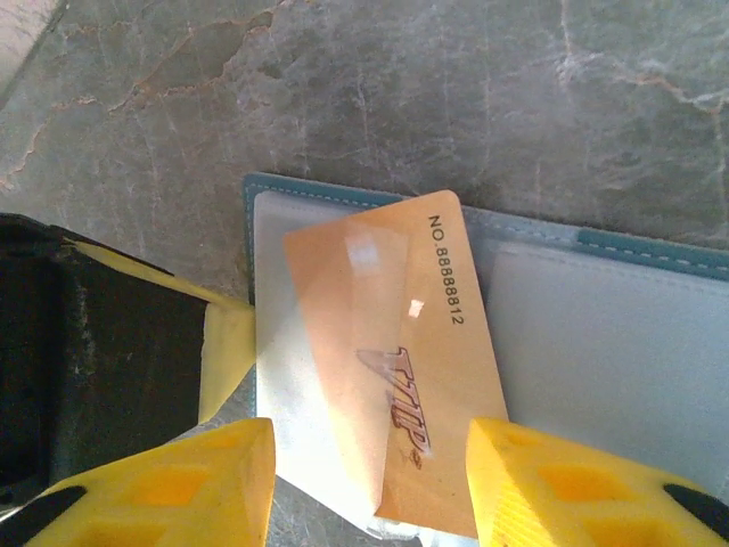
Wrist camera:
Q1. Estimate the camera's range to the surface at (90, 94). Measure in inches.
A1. 7.4 in

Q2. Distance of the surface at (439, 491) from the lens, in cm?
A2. 11.3 cm

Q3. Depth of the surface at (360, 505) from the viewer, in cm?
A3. 12.9 cm

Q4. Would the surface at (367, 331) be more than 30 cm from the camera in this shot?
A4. no

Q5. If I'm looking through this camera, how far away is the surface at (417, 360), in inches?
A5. 4.3 in

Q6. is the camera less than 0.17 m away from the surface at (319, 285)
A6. yes

